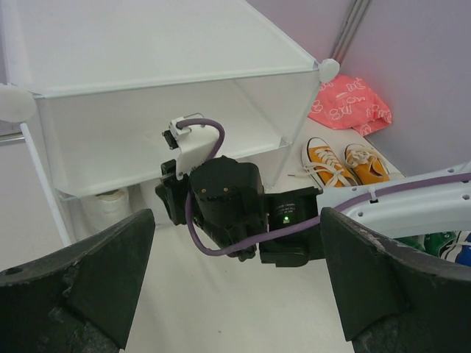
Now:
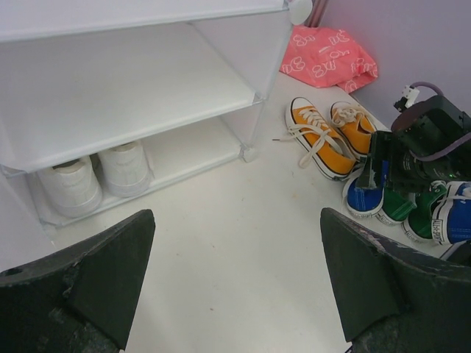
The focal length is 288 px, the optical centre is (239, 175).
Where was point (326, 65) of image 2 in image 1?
[342, 109]
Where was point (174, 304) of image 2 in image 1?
[185, 322]
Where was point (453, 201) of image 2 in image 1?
[462, 246]
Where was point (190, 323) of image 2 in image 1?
[198, 342]
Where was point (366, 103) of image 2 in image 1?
[380, 147]
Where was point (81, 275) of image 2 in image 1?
on the gripper
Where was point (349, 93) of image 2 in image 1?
[364, 136]
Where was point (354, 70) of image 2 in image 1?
[369, 115]
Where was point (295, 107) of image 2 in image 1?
[311, 146]
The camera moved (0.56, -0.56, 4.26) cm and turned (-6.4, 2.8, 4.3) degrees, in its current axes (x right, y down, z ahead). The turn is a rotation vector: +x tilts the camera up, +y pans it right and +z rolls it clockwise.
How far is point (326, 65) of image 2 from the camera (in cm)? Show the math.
In image 1: (342, 109)
Lens distortion: small
With the camera's turn undone = (342, 109) rotated by (6.4, -2.8, -4.3) degrees = (323, 68)
Shift in x = 323 - 326 = -3 px, too small to triangulate
Depth ≈ 82.9 cm
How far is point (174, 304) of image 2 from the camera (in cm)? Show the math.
In image 1: (185, 322)
Lens distortion: small
With the camera's turn undone = (185, 322) rotated by (6.4, -2.8, -4.3) degrees = (183, 289)
Shift in y = 289 - 304 = -15 px
Pixels from centre = 289 - 175 = 114 px
Depth = (focal length * move down - pixels from centre * move ahead) / shift = (288 * (-0.56) - 114 * 4.26) / (-15) = (-161.28 - 485.64) / (-15) = -646.92 / (-15) = 43.1 cm
